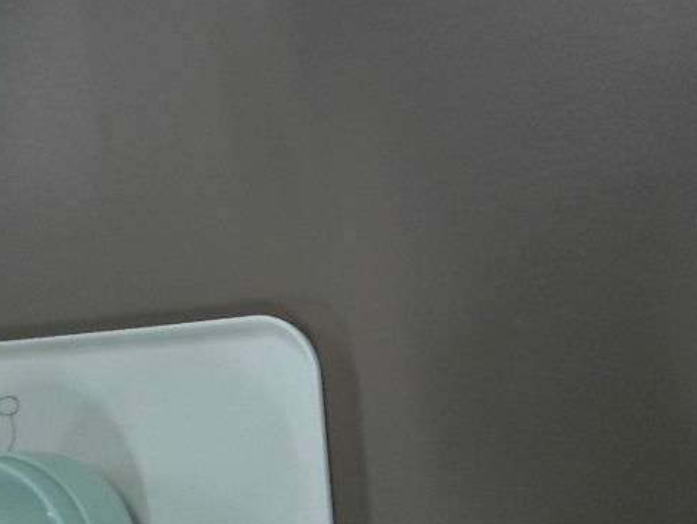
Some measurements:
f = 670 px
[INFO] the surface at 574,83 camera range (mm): 316
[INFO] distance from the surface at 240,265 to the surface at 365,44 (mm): 141
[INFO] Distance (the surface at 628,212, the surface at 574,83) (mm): 67
